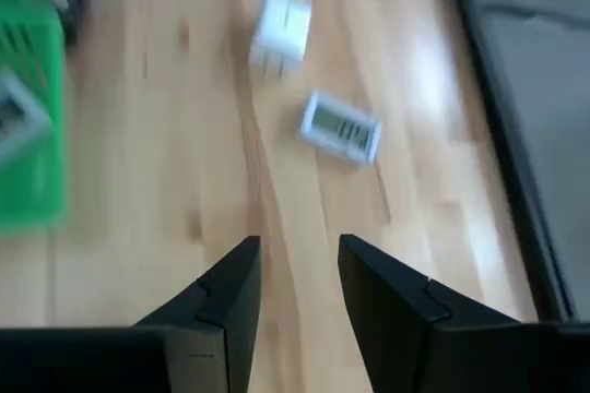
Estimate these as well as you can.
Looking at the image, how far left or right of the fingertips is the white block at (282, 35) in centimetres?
0.5 cm left
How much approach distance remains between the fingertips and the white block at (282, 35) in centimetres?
approximately 18.6 cm
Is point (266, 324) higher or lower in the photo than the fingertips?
lower
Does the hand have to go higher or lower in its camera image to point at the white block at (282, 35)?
up
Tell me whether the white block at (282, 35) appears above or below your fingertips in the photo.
above
